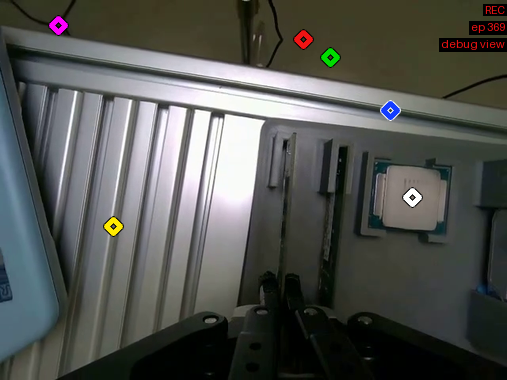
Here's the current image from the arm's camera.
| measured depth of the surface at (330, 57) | 107.9 cm |
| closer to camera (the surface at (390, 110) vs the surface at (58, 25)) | the surface at (390, 110) |
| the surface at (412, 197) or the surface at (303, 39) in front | the surface at (412, 197) |
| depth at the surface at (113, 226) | 22.2 cm |
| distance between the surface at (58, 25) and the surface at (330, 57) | 94.0 cm |
